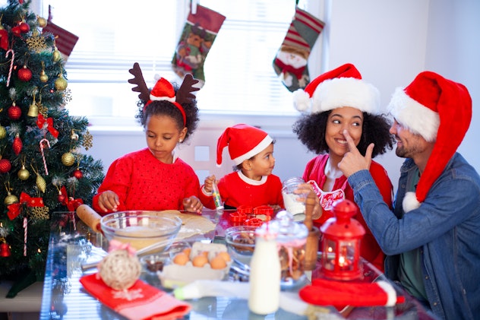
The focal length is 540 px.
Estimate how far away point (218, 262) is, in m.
1.382
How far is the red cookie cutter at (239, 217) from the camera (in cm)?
203.0
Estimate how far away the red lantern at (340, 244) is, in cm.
136.5
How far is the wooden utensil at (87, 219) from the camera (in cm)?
183.3
